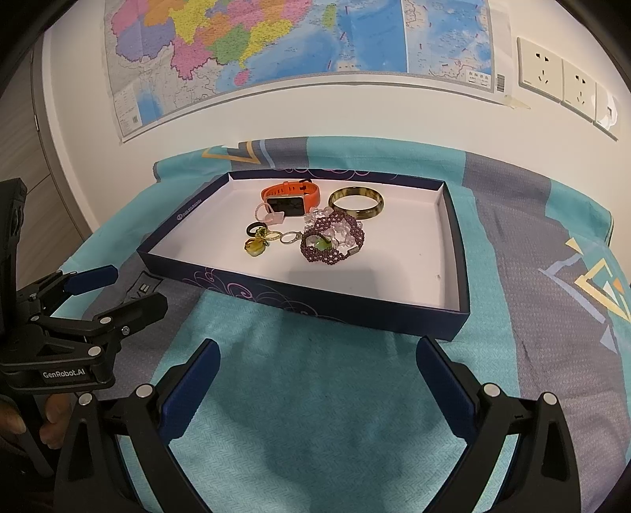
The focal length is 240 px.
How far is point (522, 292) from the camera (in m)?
0.151
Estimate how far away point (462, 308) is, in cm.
12.7
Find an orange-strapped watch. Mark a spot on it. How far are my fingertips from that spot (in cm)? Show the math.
Where the fingertips would meet: at (318, 339), depth: about 12.9 cm
Orange-strapped watch: at (292, 198), depth: about 24.3 cm
Forward = object depth - fingertip depth = 24.3 - 12.9 = 11.4 cm
Right of the fingertips: about -2.6 cm
Down from the fingertips: about -11.4 cm
Distance = sqrt(forward^2 + right^2 + down^2) = sqrt(11.4^2 + (-2.6)^2 + (-11.4)^2) = 16.3 cm
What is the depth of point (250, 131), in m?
0.386
